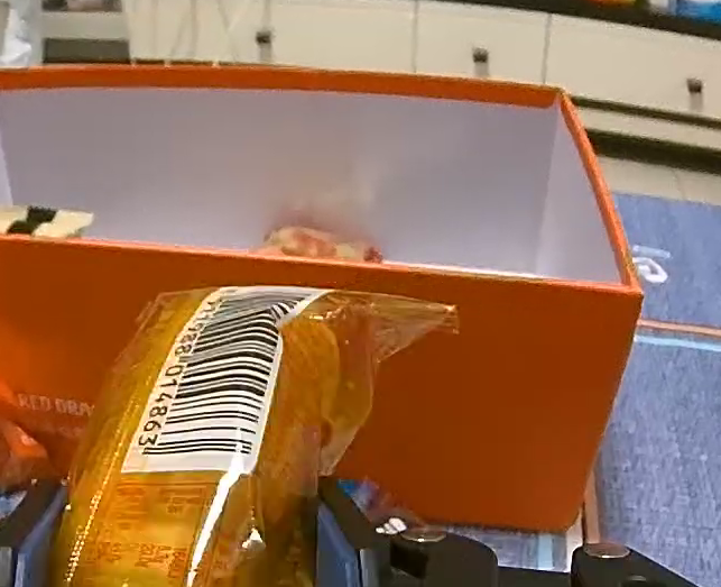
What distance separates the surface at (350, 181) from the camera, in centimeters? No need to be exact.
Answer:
40 centimeters.
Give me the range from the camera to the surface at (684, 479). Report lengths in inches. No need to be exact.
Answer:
12 inches.
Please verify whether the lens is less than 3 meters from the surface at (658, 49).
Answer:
Yes.
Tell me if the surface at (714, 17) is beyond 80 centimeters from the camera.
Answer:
Yes.
